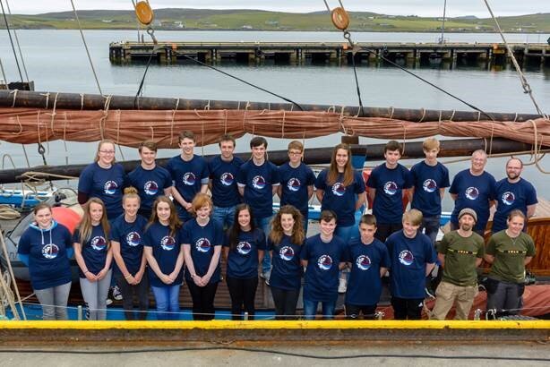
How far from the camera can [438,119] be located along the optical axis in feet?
22.0

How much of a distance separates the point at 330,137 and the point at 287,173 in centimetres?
2008

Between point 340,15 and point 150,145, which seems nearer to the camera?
point 150,145

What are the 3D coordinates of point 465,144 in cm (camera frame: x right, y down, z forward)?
(215, -44, 668)

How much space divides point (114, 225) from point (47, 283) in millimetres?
774

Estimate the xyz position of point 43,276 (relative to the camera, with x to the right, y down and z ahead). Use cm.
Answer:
(-202, 81, 516)

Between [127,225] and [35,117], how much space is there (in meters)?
2.07

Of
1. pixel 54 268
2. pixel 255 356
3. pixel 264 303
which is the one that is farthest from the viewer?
pixel 264 303

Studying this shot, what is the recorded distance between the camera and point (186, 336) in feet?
12.6

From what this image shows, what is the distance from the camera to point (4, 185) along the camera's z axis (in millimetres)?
14445

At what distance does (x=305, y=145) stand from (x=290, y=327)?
20.6 metres

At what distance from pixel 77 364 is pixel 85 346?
192mm

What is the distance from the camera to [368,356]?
3.67 meters

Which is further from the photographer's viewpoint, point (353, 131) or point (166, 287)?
point (353, 131)

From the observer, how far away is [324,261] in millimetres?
5129

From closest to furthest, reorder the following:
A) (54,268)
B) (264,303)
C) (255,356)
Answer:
(255,356), (54,268), (264,303)

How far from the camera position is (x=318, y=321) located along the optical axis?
3.94 metres

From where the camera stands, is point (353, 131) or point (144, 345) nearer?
point (144, 345)

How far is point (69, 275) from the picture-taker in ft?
17.4

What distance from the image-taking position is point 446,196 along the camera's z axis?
17266 millimetres

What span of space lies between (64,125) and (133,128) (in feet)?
2.44

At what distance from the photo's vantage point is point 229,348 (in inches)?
147

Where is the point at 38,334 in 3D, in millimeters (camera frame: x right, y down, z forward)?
(-1525, 971, 3807)
